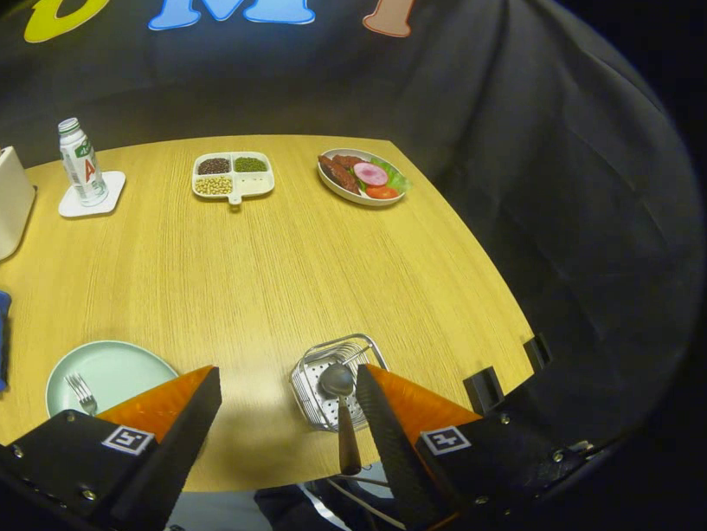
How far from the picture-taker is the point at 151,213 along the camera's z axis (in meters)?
0.38

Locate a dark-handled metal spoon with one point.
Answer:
(342, 390)

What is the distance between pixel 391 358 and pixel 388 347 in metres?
0.02

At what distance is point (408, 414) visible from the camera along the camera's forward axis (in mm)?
97

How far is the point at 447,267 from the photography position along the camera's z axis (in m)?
0.53

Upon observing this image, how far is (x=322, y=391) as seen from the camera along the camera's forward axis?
0.27 m

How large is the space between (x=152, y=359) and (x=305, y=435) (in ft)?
0.66

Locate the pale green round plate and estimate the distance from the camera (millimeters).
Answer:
[116,368], 210 millimeters

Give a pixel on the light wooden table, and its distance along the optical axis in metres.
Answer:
[253,277], 0.379 metres

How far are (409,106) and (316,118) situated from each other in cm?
29.1

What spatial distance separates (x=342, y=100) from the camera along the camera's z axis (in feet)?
2.02

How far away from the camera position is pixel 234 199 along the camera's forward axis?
0.44m

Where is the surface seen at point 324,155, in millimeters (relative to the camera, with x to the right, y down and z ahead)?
(-59, -292, 599)

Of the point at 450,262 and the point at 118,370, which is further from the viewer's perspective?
the point at 450,262

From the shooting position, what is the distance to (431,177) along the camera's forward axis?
941 millimetres

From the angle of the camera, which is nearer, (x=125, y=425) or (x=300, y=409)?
(x=125, y=425)

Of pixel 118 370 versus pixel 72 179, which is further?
pixel 72 179

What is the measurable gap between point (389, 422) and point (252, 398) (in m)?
0.24

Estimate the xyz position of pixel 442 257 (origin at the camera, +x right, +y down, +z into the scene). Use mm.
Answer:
(181, -16, 544)

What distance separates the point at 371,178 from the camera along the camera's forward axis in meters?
0.60

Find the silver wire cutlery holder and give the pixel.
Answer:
(311, 374)

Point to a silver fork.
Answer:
[82,392]
